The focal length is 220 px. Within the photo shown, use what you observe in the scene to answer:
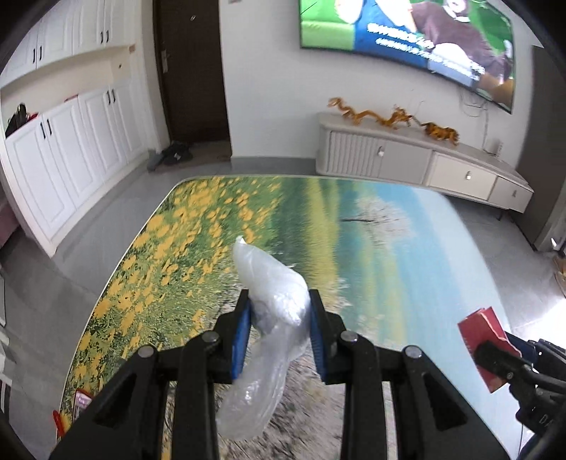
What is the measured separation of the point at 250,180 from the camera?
1.311 ft

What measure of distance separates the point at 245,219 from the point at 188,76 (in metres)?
1.99

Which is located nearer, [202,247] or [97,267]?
[202,247]

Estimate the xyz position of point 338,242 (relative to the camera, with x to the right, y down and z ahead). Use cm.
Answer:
(7.5, 0.6, 27.5)

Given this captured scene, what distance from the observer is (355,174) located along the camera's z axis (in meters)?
1.06

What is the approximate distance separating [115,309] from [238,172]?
132.3 centimetres

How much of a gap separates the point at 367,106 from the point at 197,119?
153.9cm

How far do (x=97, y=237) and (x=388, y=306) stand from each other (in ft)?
4.96

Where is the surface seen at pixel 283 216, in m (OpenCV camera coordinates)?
(0.004, -0.032, 0.318)

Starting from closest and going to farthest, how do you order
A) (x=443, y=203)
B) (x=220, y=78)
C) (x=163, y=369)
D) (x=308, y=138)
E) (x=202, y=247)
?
(x=163, y=369) → (x=202, y=247) → (x=443, y=203) → (x=308, y=138) → (x=220, y=78)

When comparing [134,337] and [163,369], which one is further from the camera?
[134,337]

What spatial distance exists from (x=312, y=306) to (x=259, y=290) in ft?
0.09

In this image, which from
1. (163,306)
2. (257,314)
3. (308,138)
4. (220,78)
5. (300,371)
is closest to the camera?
(257,314)

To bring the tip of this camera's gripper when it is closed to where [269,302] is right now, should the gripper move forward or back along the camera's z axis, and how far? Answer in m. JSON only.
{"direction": "back", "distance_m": 0.029}

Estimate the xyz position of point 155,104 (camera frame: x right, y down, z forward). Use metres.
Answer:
(-1.213, -1.303, 1.556)

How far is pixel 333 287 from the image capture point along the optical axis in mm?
227

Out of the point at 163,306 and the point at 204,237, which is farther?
the point at 204,237

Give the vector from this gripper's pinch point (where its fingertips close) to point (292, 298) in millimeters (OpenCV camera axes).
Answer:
(6, -6, -30)

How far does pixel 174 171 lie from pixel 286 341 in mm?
1770

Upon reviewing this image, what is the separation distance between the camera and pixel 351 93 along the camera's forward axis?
0.97 metres

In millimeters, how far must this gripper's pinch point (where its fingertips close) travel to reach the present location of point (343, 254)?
152

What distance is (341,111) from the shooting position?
105.8cm

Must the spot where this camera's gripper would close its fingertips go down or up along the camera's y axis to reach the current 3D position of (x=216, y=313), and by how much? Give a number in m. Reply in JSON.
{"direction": "down", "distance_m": 0.043}

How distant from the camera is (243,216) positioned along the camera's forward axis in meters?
0.32

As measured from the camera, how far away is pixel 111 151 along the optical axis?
4.238 ft

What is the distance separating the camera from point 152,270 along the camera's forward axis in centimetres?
24.8

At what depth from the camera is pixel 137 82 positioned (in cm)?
127.1
